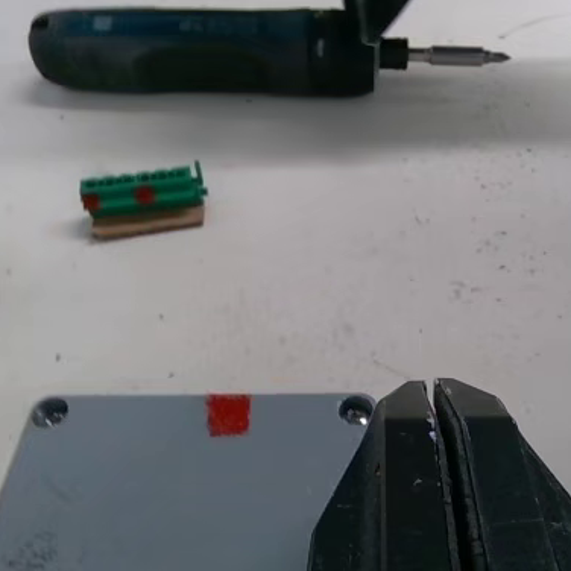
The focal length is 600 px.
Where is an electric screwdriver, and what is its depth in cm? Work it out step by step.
Pixel: (307, 52)
Edges: (29, 46), (507, 56)
Span in pixels = √((507 − 29)² + (56 − 46)²) = 478 px
True span ≈ 24.5 cm
Distance from the camera = focal length × true span / span in pixels = 600 × 24.5 / 478 = 30.8 cm
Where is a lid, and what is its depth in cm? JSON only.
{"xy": [371, 11], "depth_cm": 27.3}
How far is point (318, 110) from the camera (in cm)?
30.0
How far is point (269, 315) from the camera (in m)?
0.217
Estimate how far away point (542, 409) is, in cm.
19.7
